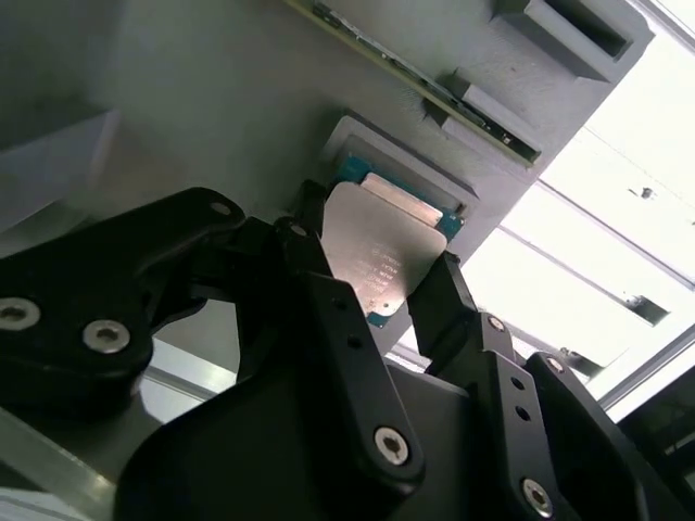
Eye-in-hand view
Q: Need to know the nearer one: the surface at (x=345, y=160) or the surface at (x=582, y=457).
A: the surface at (x=582, y=457)
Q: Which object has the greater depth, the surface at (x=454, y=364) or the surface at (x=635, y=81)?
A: the surface at (x=635, y=81)
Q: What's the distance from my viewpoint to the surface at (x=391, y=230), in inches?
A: 5.5 inches
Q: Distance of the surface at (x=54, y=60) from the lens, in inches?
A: 5.6 inches
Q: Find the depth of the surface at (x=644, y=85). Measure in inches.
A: 5.9 inches
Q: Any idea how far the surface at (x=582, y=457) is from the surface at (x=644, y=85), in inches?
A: 5.2 inches
